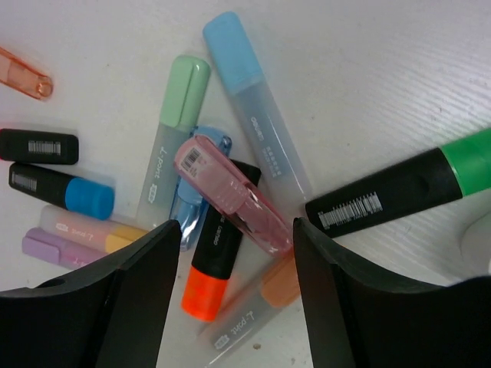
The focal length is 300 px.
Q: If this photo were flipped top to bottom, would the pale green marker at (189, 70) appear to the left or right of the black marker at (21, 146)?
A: Right
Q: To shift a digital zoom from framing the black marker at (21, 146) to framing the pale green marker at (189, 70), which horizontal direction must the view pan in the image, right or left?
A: Right
